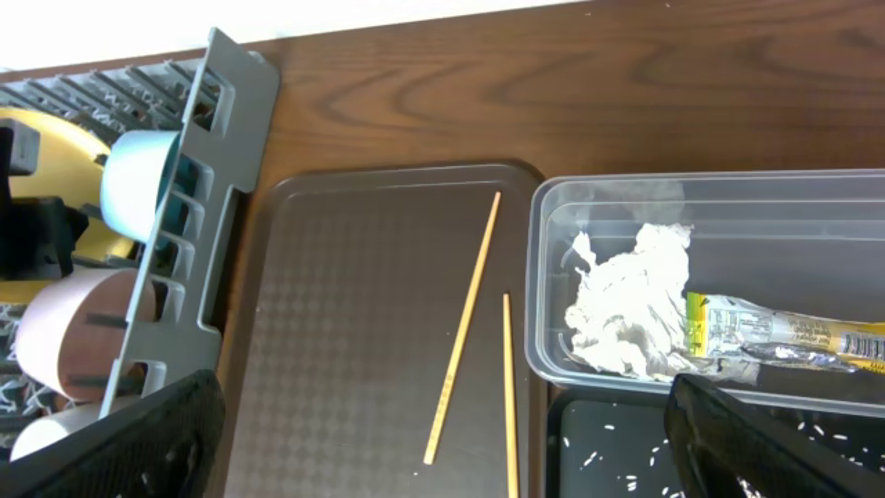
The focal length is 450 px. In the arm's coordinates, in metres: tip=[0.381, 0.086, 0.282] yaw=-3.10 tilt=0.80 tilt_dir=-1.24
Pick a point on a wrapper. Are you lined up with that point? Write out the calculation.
Wrapper: at (788, 332)
Where the gripper would land if it went straight down: (540, 404)
Error right in the picture ~ 0.168 m
Error up in the picture ~ 0.046 m
Picture right, in the arm's axes = (cos(yaw), sin(yaw)) = (cos(-3.10), sin(-3.10)) = (-0.999, -0.042)
Picture up, in the arm's axes = (-sin(yaw), cos(yaw)) = (0.042, -0.999)
Move = error right * picture right + error up * picture up = 0.168 * (-0.999, -0.042) + 0.046 * (0.042, -0.999) = (-0.166, -0.053) m
Target = tip + move = (0.381, 0.086) + (-0.166, -0.053) = (0.215, 0.033) m
Length of the move = sqrt((-0.166)**2 + (-0.053)**2) = 0.174 m
Lined up (within 0.02 m)? 0.174 >= 0.02, so no
